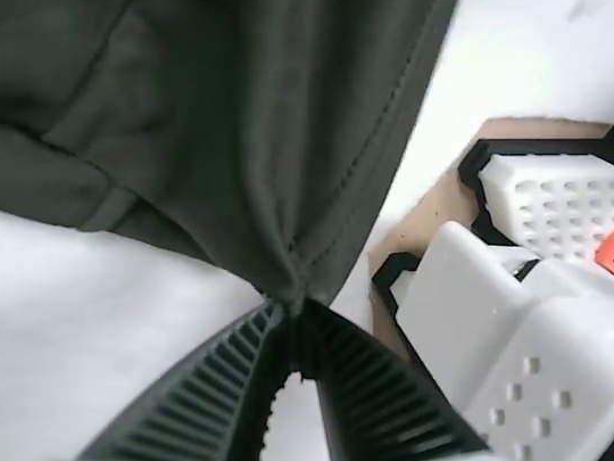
(1) Is point x=34, y=379 nearer the camera than point x=126, y=123, or is it the reverse?
Solution: point x=126, y=123
(2) What depth does the camera see point x=416, y=296 at in metres?
Solution: 0.176 m
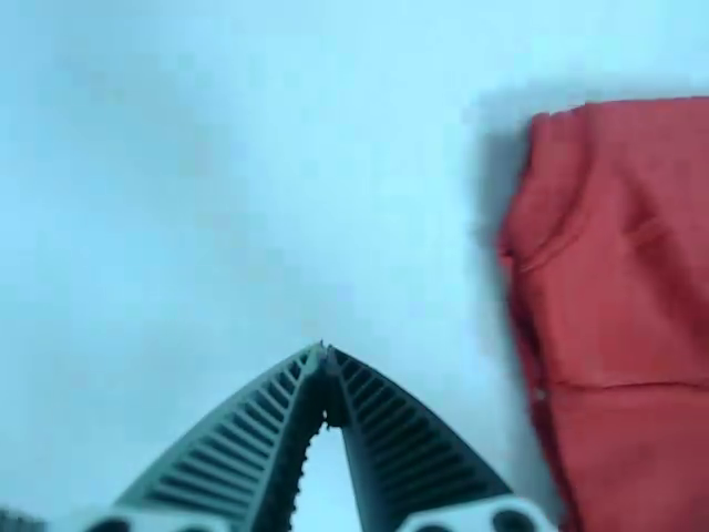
(3) Is point x=412, y=483 nearer the camera than point x=250, y=248, or is it the reverse?
Solution: point x=412, y=483
(4) What depth does the camera see point x=274, y=154 at in metres?
Solution: 0.221 m
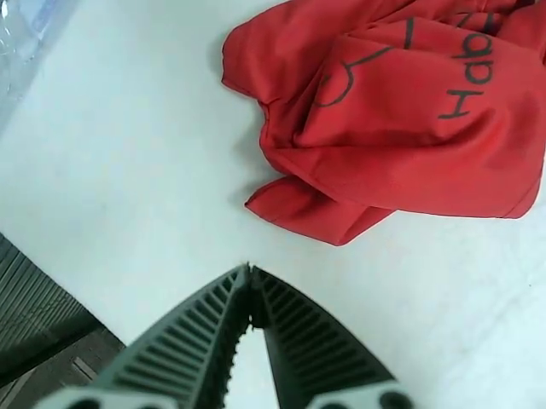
(5) Is point x=539, y=338 nearer the camera than point x=12, y=296, or is it the reverse?
Solution: point x=539, y=338
(6) What depth does the camera see point x=344, y=60 at in metres?
Solution: 0.193 m
